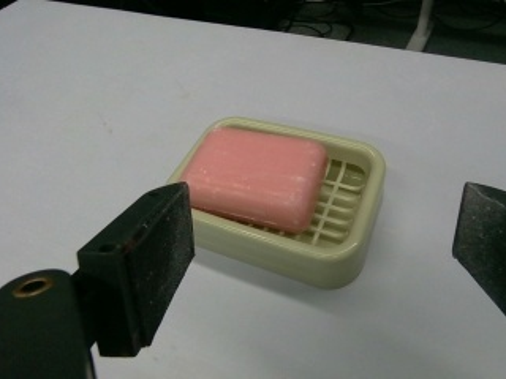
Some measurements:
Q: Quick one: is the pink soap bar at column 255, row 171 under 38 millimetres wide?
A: no
